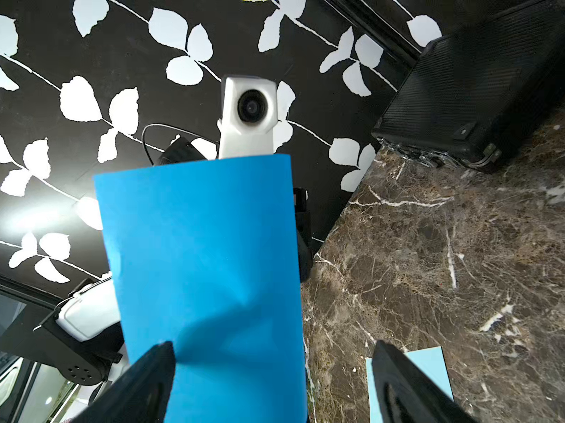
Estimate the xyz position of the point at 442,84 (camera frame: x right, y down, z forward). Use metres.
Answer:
(0.272, -0.203, 0.426)

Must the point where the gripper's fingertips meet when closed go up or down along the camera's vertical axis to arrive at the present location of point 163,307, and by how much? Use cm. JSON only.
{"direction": "up", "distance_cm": 1.7}

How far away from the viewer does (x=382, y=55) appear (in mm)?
639

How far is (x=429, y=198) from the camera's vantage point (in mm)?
421

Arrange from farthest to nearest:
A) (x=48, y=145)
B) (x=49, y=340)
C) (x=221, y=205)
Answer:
(x=48, y=145)
(x=49, y=340)
(x=221, y=205)

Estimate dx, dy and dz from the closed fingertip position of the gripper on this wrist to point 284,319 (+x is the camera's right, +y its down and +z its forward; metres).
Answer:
(0.005, -0.012, 0.002)

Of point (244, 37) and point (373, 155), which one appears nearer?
point (244, 37)

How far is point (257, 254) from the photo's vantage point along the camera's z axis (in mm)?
90

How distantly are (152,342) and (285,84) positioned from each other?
0.636 metres

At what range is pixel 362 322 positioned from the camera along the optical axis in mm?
421

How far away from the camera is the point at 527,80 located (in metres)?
0.297

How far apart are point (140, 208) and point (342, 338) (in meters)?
0.457

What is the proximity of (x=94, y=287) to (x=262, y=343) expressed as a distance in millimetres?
332

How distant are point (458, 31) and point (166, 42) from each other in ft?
1.983

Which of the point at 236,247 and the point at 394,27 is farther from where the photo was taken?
the point at 394,27

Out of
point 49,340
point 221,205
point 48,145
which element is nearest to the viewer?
point 221,205

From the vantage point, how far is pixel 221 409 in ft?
0.312

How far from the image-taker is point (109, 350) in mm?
343

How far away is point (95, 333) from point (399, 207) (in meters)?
0.542

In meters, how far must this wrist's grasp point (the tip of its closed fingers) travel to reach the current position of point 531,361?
0.280

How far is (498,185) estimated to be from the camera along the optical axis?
329 millimetres

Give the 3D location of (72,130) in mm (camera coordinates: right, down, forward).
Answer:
(-520, -186, 561)

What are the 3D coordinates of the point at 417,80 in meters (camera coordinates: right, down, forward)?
(0.271, -0.246, 0.502)

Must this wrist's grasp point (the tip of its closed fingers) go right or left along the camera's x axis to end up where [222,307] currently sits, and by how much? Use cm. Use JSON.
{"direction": "left", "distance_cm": 1.9}

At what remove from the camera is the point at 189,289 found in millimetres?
89

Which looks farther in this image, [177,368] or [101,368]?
[101,368]

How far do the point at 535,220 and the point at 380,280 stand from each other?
0.214 m
